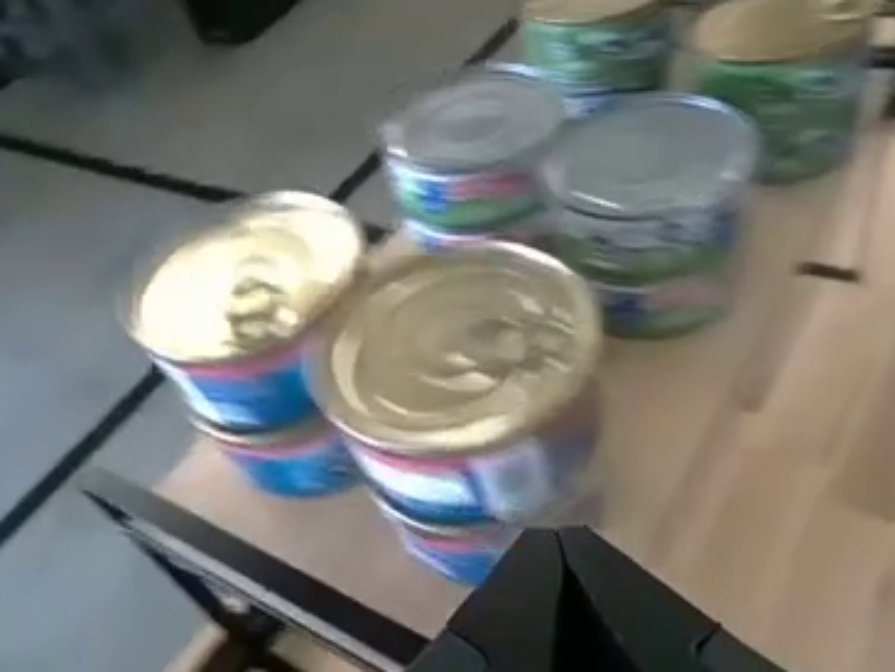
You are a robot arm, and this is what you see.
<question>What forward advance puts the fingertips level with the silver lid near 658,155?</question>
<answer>0.227 m</answer>
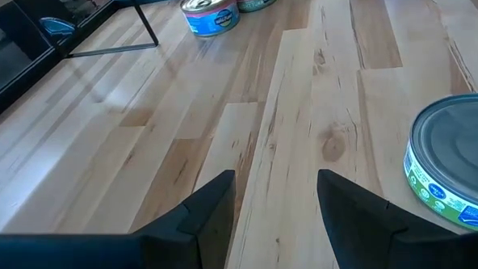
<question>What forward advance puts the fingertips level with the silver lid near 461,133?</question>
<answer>0.053 m</answer>
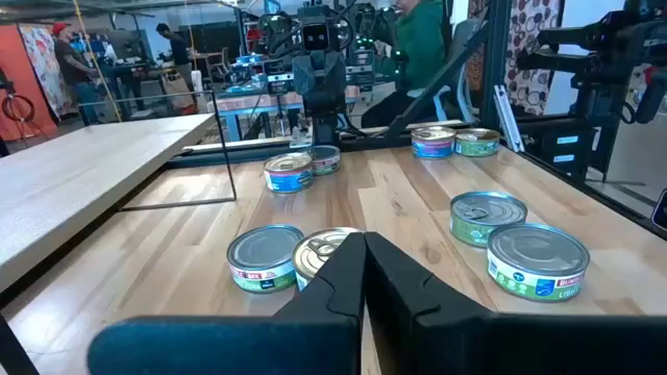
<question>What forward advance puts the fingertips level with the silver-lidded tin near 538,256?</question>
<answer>0.175 m</answer>
